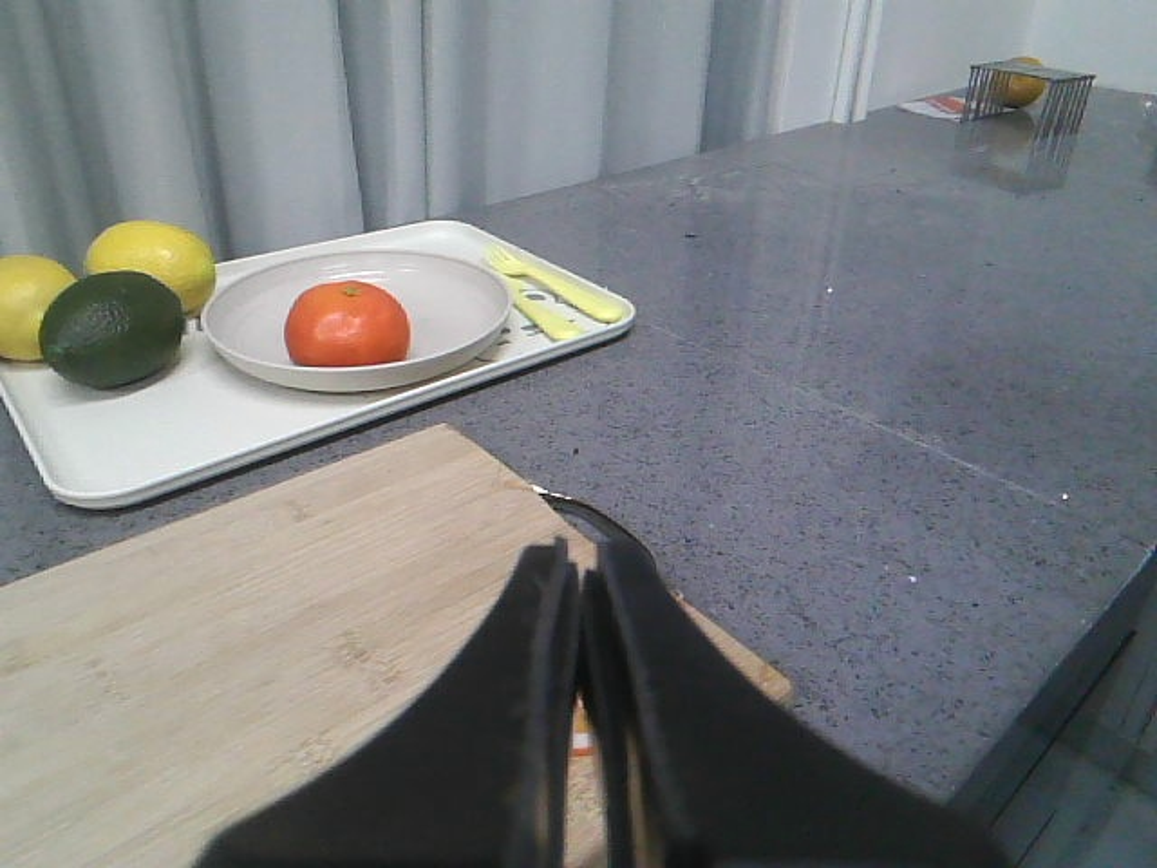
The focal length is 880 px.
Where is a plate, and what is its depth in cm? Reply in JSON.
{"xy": [456, 302], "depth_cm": 65.1}
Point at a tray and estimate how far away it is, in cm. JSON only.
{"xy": [111, 451], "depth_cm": 47.7}
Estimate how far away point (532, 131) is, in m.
0.912
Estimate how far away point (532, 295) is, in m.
0.670
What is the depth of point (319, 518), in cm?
41.0
